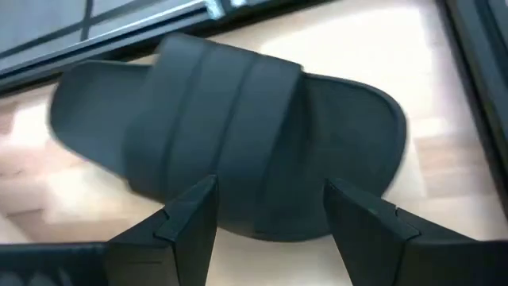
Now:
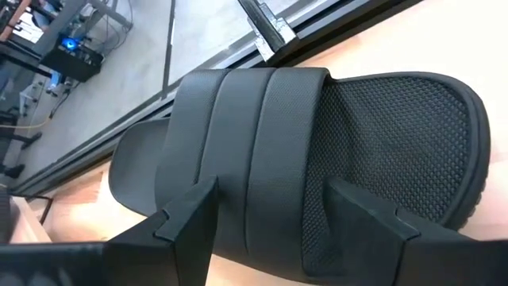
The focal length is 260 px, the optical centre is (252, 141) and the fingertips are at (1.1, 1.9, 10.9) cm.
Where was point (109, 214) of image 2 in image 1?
[28, 147]
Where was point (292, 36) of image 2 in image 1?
[242, 2]
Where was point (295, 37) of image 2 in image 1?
[246, 4]
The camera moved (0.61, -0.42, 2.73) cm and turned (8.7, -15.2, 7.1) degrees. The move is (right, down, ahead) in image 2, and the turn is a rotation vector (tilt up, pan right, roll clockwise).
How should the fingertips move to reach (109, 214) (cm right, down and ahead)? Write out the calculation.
Match in image 1: (28, 147)
Lens distortion: small, but there's too little parallax to triangulate reliably
Depth by eye ≈ 26.8 cm
Right of the camera = (x − centre x) × depth ÷ focal length = (109 − 252) × 26.8 ÷ 260 = -14.7 cm
Down from the camera = (y − centre y) × depth ÷ focal length = (214 − 141) × 26.8 ÷ 260 = 7.5 cm
Offset = (right, down, depth) − fingertips = (-14.7, 7.5, 26.8) − (1.1, 1.9, 10.9) = (-15.8, 5.6, 15.9) cm
Between the fingers? no
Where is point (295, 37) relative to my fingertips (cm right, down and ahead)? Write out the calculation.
Match in image 1: (246, 4)
Lens distortion: small, but there's too little parallax to triangulate reliably
Depth by eye ≈ 16.3 cm
Right of the camera = (x − centre x) × depth ÷ focal length = (295 − 252) × 16.3 ÷ 260 = 2.7 cm
Down from the camera = (y − centre y) × depth ÷ focal length = (37 − 141) × 16.3 ÷ 260 = -6.5 cm
Offset = (right, down, depth) − fingertips = (2.7, -6.5, 16.3) − (1.1, 1.9, 10.9) = (1.6, -8.4, 5.4) cm
Between the fingers? no
